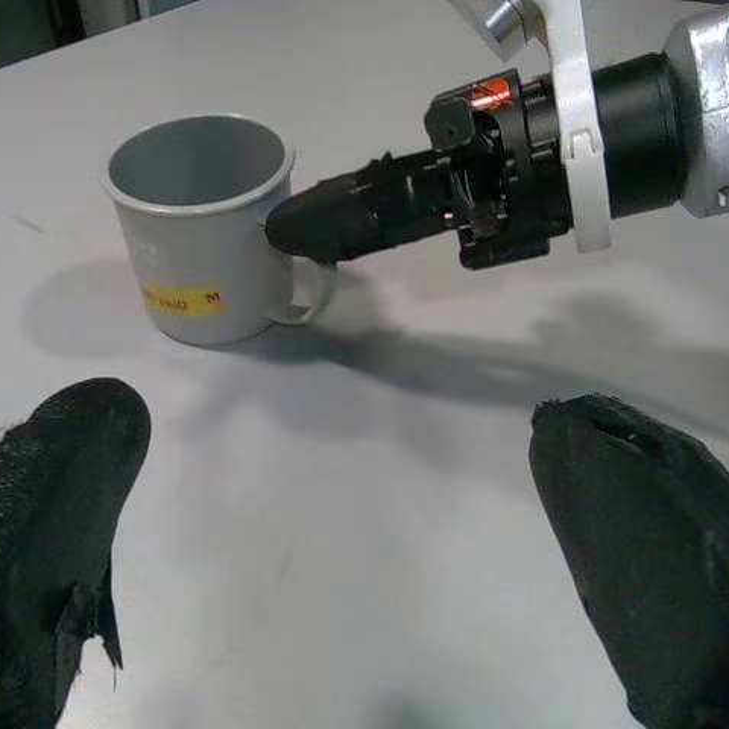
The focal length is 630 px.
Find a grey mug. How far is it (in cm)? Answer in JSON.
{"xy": [198, 228], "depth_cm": 25.6}
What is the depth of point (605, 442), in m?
0.083
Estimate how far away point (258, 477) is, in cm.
26.0
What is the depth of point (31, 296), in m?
0.345
